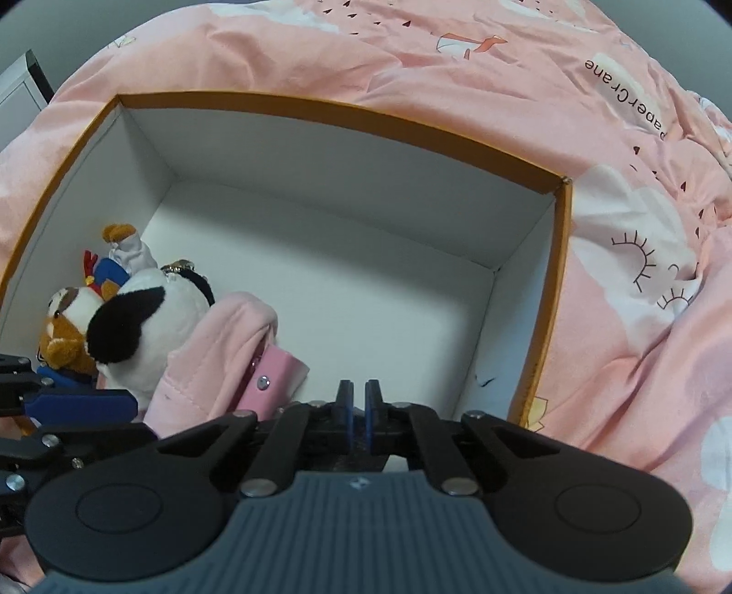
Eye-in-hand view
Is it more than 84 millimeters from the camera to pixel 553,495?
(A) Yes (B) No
(B) No
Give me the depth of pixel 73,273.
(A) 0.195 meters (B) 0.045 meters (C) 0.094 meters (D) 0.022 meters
(A) 0.195 meters
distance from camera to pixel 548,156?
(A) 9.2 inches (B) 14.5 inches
(A) 9.2 inches
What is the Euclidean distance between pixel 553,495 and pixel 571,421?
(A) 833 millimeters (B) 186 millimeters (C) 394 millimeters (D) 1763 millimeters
(B) 186 millimeters
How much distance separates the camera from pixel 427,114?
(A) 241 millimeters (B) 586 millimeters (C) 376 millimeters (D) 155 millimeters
(A) 241 millimeters
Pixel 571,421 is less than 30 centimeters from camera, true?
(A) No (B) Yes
(B) Yes
